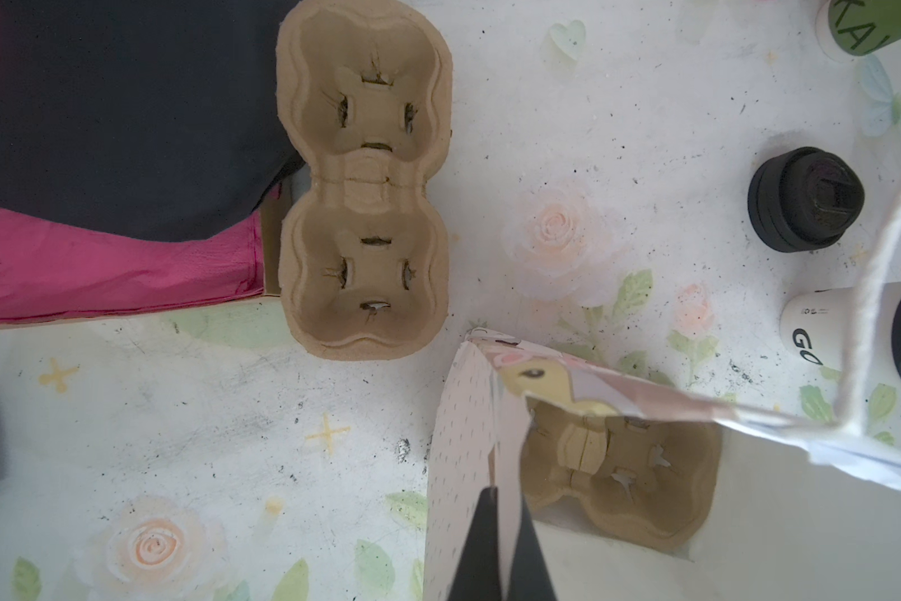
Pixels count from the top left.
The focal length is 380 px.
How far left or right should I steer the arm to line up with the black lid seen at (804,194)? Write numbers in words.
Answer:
right: eleven inches
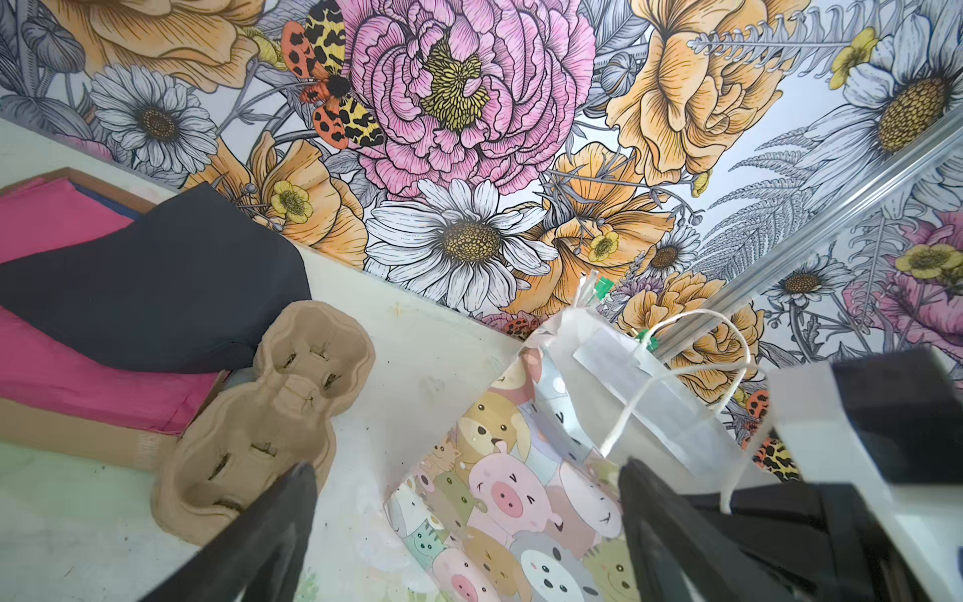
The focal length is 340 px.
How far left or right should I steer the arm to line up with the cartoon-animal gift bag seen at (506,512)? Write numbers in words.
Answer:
right: one inch
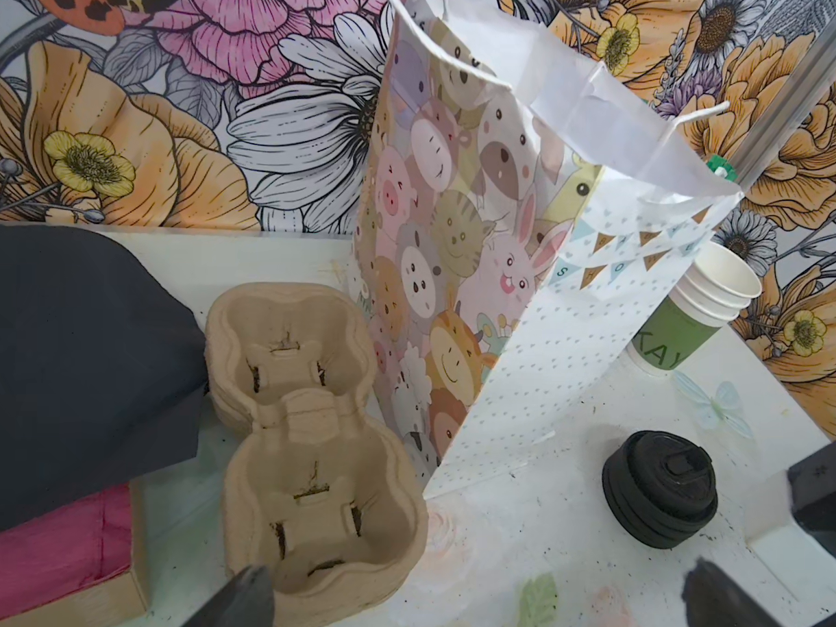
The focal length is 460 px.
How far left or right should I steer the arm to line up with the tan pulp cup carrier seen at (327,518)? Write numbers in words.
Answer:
left: four inches
